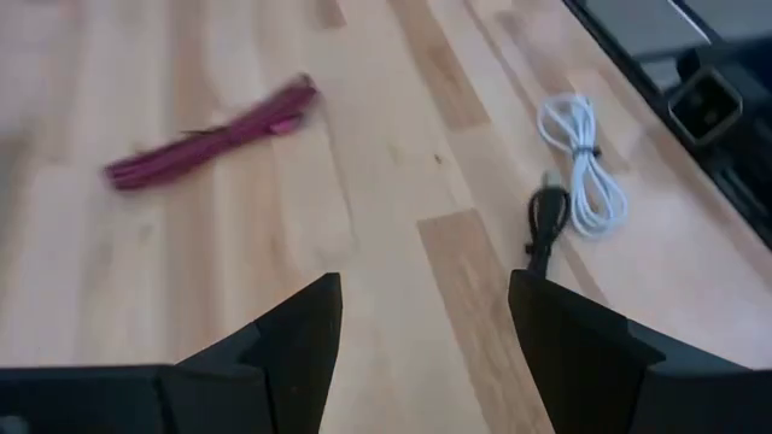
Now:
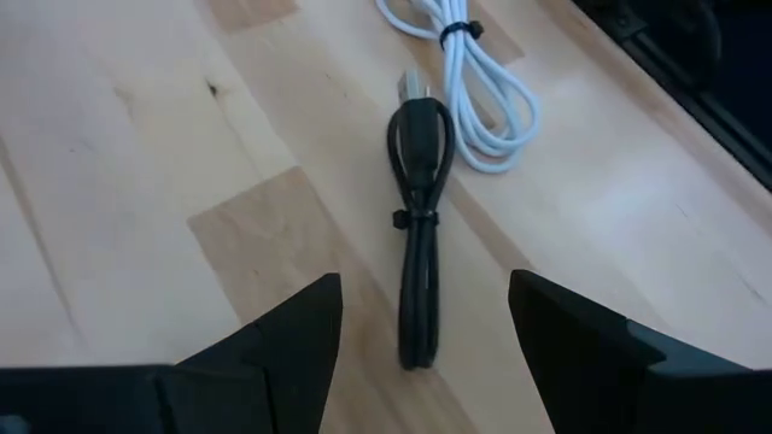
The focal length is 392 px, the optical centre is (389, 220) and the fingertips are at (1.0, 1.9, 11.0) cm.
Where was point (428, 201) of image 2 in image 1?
[546, 242]
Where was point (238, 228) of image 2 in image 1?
[441, 233]
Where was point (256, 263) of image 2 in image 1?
[448, 253]
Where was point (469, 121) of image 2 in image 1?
[582, 204]
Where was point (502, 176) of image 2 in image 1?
[599, 242]
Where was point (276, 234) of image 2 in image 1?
[460, 240]
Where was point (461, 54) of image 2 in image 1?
[584, 165]
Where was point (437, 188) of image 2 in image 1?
[553, 236]
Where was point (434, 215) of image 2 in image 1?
[548, 250]
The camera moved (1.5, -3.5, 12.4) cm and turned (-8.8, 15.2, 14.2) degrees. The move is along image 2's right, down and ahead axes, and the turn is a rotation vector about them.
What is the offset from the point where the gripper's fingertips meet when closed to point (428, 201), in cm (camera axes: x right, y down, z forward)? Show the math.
Match in image 1: (546, 242)
Lens distortion: small
Corrected for the turn = (546, 242) rotated by (8.8, -15.2, -14.2) degrees = (430, 158)
Parallax in y = 158 - 201 = -43 px
Pixels from centre = 158 - 220 = -62 px
Depth = (focal length × move down - pixels from centre × move ahead) / parallax = (392 × (-3.5) - (-62) × 12.4) / (-43) = (-1372 - (-768.8)) / (-43) = -603.2 / (-43) = 14.0 cm
Right of the camera = (x - centre x) × depth / focal length = (428 - 389) × 14.0 / 392 = 1.4 cm
Down from the camera = (y - centre y) × depth / focal length = (201 - 220) × 14.0 / 392 = -0.7 cm
From the fingertips = (right, down, depth) - fingertips = (1.4, -0.7, 14.0) - (1.0, 1.9, 11.0) = (0.4, -2.6, 3.0) cm
If I closed now, would that point be between the fingertips? no
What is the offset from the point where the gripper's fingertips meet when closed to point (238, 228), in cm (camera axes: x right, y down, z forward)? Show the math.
Match in image 1: (441, 233)
Lens distortion: small
Corrected for the turn = (441, 233) rotated by (8.8, -15.2, -14.2) degrees = (331, 173)
Parallax in x = 331 - 238 = 93 px
Pixels from centre = 331 - 389 = -58 px
Depth = (focal length × move right - pixels from centre × move ahead) / parallax = (392 × 1.5 - (-58) × 12.4) / 93 = (588 - (-719.2)) / 93 = 1307.2 / 93 = 14.1 cm
Right of the camera = (x - centre x) × depth / focal length = (238 - 389) × 14.1 / 392 = -5.4 cm
Down from the camera = (y - centre y) × depth / focal length = (228 - 220) × 14.1 / 392 = 0.3 cm
From the fingertips = (right, down, depth) - fingertips = (-5.4, 0.3, 14.1) - (1.0, 1.9, 11.0) = (-6.4, -1.6, 3.1) cm
If I closed now, would that point be between the fingertips? no
